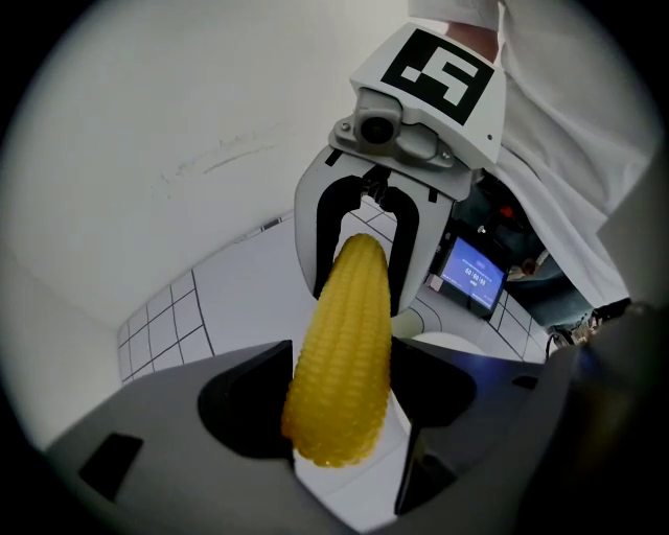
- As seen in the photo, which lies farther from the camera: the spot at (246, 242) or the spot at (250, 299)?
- The spot at (246, 242)
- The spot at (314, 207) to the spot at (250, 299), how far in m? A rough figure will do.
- 0.16 metres
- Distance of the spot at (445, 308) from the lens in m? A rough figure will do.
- 0.19 metres
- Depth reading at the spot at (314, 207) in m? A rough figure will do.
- 0.11 metres
